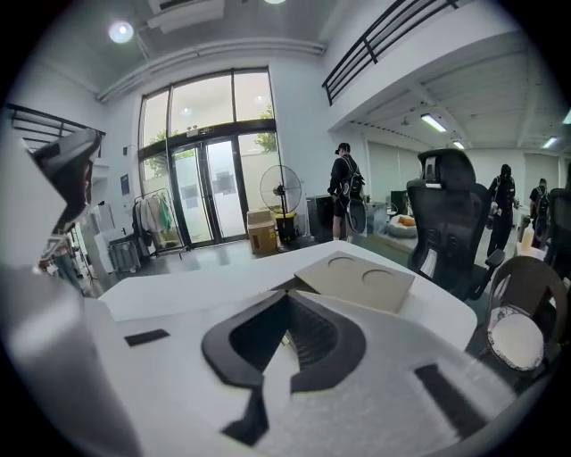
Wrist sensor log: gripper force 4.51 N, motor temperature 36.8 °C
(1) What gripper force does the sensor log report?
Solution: The log reports a gripper force of 4.51 N.
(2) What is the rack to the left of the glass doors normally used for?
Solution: Hanging clothes
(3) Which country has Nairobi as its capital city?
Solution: Kenya
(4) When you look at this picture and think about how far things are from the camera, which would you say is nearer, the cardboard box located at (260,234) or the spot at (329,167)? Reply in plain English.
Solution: I'd say the cardboard box located at (260,234).
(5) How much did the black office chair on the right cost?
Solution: The photo can't show its price.
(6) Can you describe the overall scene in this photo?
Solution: This is a fisheye view of a bright, high-ceilinged indoor workspace with tall glass doors at the back. A white table is in front, with a black gripper part at the bottom of the view. Office chairs, a rack of clothes and several people in dark clothing can be seen around the room.
